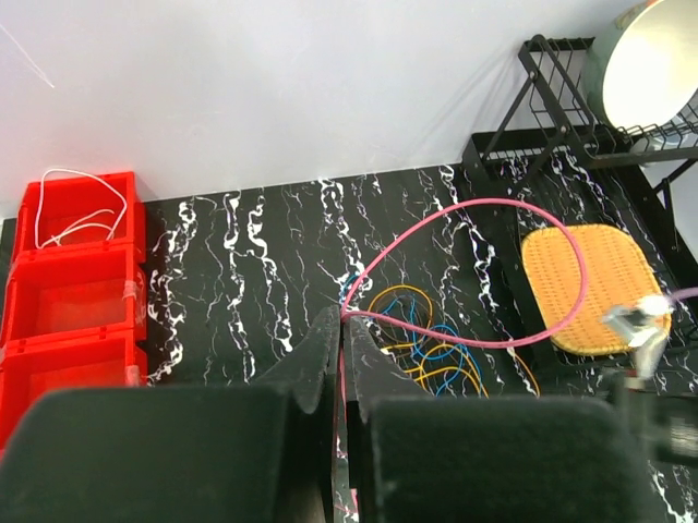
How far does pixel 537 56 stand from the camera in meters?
0.558

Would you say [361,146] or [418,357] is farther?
[361,146]

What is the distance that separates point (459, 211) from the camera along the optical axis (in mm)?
727

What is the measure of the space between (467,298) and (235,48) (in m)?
0.465

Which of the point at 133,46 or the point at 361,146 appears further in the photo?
the point at 361,146

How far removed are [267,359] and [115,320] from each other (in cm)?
22.1

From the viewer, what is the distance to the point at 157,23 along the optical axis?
0.433 meters

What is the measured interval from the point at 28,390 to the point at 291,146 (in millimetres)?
480

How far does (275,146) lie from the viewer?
63.5 cm

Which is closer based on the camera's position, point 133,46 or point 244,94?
point 133,46

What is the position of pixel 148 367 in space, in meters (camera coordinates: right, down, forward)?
(-0.272, 0.138, 0.569)

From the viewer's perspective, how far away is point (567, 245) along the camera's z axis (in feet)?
2.124

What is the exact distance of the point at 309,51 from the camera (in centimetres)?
50.3

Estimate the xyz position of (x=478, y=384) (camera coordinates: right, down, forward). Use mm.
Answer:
(180, 167, 597)

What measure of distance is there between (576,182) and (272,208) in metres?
0.556

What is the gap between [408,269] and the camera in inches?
26.32

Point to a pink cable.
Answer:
[503, 201]

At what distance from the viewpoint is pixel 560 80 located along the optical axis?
1.872 feet
